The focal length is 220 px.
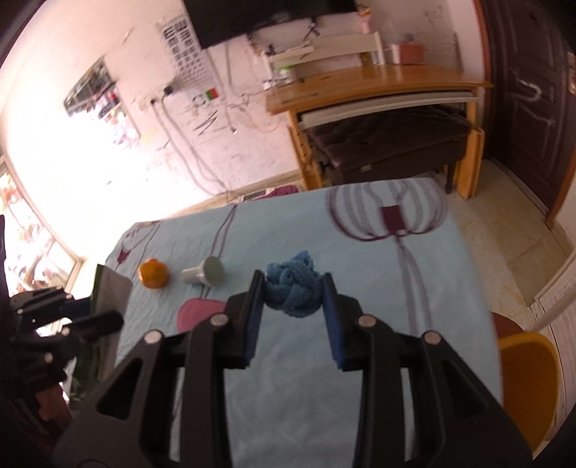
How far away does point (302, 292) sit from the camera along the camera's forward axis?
0.347 ft

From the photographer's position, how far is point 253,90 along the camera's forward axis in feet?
3.827

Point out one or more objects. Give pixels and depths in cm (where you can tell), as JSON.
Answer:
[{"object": "yellow stool", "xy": [529, 382]}, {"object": "bag", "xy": [112, 288], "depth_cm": 11.9}, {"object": "blue knitted ball", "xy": [293, 289], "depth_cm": 10.6}]

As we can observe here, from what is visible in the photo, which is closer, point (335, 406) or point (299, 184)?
point (335, 406)

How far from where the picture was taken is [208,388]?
0.152 ft

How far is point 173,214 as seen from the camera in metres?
1.752

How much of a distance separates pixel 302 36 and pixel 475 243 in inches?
59.73

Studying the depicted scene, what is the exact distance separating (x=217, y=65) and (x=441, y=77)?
49.06 inches

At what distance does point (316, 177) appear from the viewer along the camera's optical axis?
0.909m

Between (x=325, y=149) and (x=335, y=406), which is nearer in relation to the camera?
(x=335, y=406)

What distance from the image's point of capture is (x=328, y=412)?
113 millimetres

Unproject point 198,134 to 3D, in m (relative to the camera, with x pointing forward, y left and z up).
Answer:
(1.326, 0.637, 0.628)

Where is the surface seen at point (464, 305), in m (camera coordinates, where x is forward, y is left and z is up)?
(0.131, -0.139, -0.063)

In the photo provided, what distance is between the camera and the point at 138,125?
1.195 meters

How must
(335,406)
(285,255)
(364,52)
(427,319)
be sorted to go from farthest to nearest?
(364,52), (285,255), (427,319), (335,406)

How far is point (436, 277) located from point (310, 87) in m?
0.929

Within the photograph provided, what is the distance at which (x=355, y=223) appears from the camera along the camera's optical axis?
22.6cm

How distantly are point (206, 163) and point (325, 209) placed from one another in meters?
1.455
